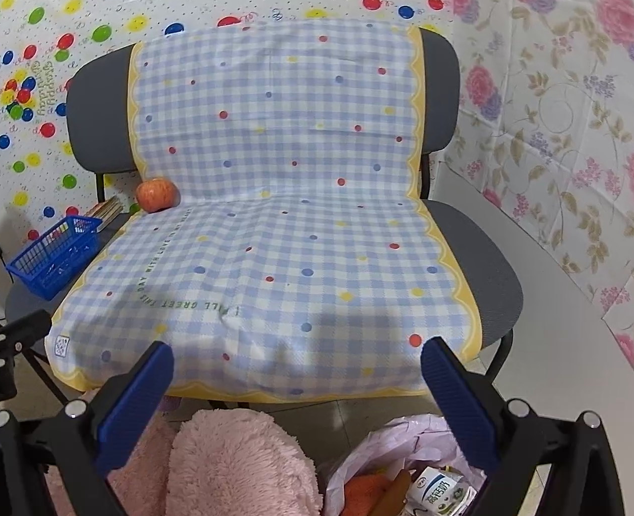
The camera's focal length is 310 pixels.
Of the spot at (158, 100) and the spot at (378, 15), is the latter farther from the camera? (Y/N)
Y
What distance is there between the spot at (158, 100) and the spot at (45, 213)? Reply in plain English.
The real-world distance between the spot at (158, 100) and the spot at (45, 213) is approximately 22.2 in.
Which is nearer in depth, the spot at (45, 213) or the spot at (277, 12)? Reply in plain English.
Comparing the spot at (45, 213) with the spot at (277, 12), the nearer to the camera is the spot at (277, 12).
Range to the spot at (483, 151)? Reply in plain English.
From where the picture was taken, the spot at (483, 151) is about 26.7 in away.
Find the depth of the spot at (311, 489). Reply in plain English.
Measured from the camera, the spot at (311, 489) is 10.6 in away.
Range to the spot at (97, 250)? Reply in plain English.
The photo places the spot at (97, 250) at a depth of 17.3 in.
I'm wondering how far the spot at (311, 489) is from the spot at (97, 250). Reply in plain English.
A straight line from the spot at (97, 250) to the spot at (311, 489) would be 19.5 in long.
